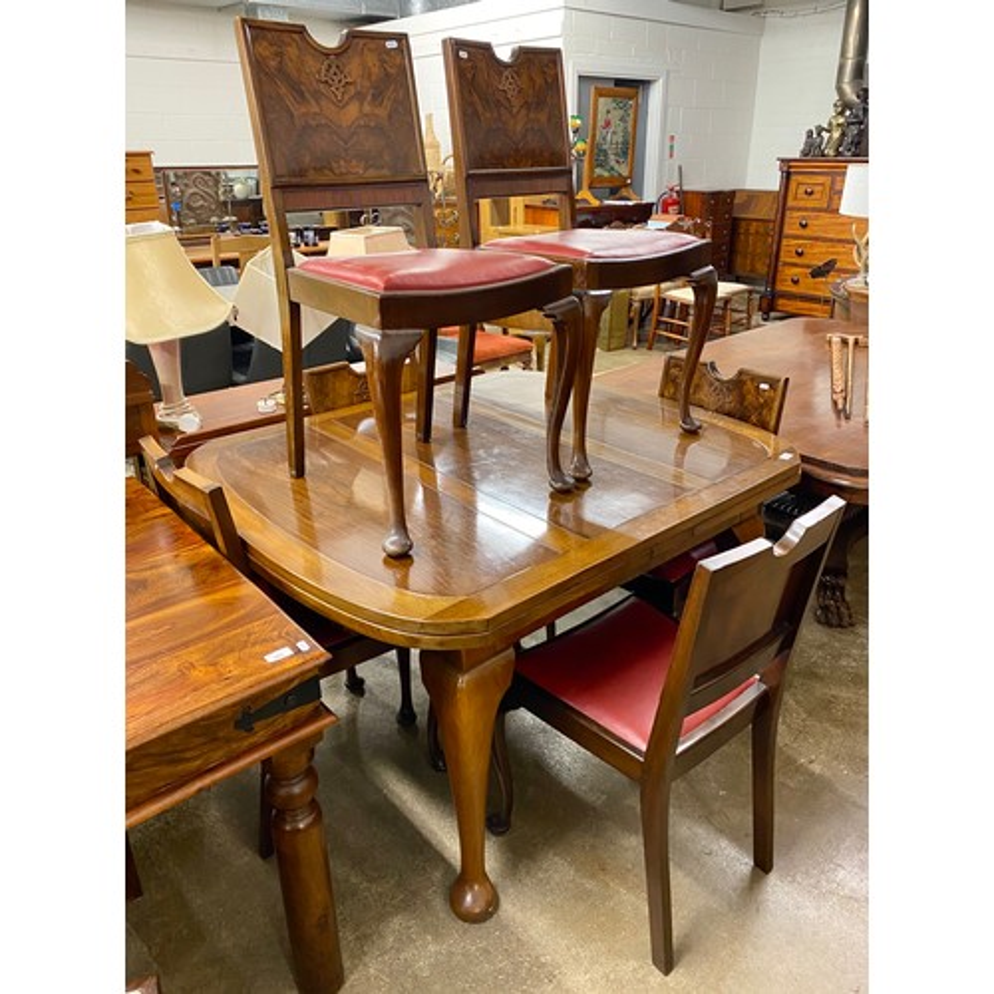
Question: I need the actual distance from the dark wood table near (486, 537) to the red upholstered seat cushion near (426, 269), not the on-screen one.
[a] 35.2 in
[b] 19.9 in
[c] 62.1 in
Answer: [b]

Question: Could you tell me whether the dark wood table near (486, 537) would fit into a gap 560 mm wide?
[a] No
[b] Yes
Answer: [a]

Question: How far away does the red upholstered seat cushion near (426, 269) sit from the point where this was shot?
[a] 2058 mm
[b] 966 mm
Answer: [a]

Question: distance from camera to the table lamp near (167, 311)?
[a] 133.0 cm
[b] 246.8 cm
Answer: [b]

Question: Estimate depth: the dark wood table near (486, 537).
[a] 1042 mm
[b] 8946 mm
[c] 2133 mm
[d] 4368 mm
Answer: [c]

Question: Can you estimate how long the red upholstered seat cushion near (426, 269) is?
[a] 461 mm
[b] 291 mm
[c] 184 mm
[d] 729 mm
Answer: [a]

